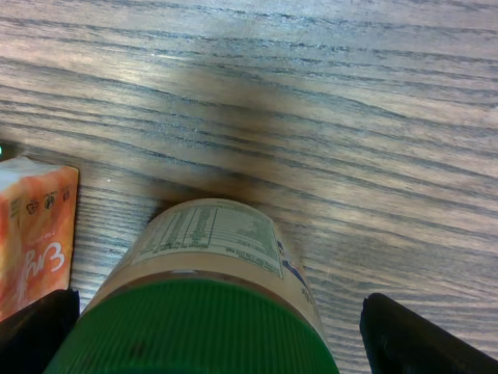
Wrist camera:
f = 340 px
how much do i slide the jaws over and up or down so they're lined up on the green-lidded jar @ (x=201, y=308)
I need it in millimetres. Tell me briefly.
Just 3 millimeters to the left and 22 millimeters up.
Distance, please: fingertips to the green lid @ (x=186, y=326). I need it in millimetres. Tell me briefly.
Roughly 36 millimeters.
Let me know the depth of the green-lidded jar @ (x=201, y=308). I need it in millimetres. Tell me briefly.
Roughly 65 millimeters from the viewpoint.
